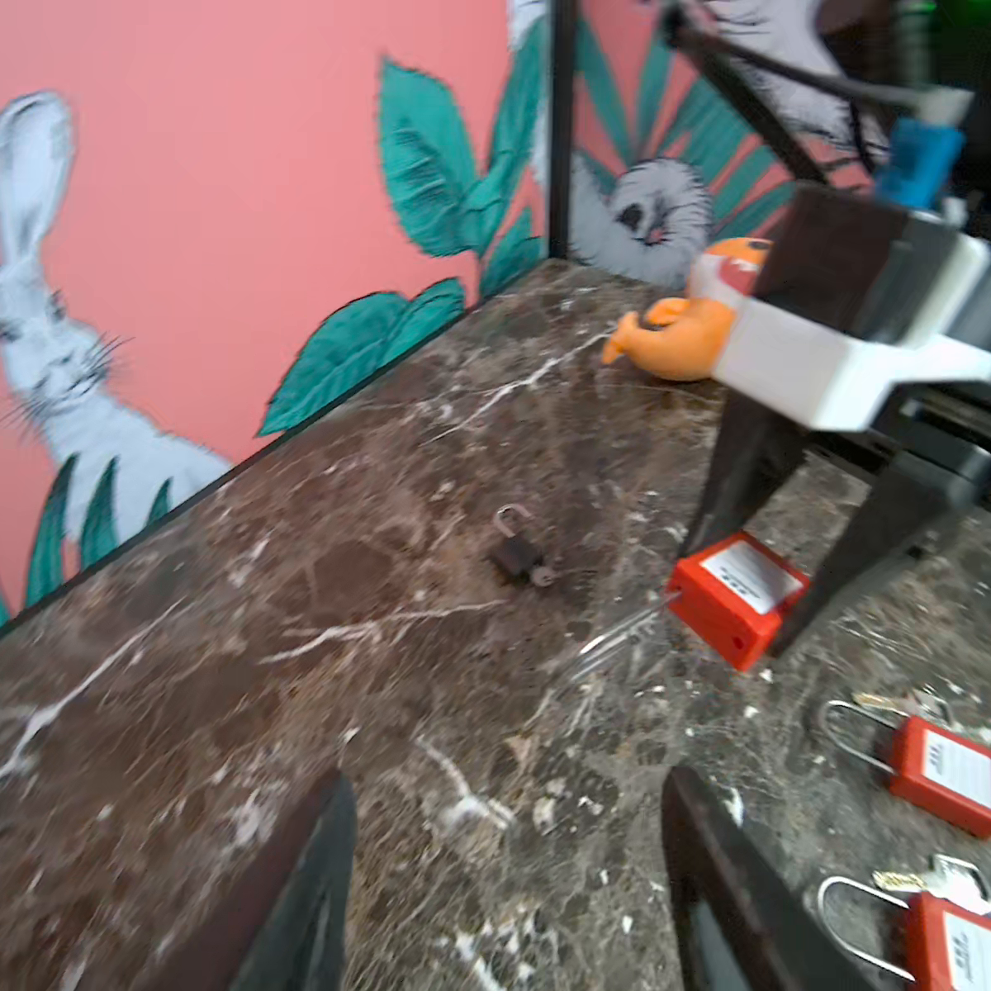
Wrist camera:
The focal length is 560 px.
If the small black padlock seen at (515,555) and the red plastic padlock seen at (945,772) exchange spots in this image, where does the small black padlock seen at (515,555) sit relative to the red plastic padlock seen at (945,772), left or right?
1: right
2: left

1

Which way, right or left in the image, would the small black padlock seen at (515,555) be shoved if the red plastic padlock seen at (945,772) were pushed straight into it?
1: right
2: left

2

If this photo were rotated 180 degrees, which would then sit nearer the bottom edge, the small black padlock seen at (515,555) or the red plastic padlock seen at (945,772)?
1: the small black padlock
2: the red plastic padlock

1

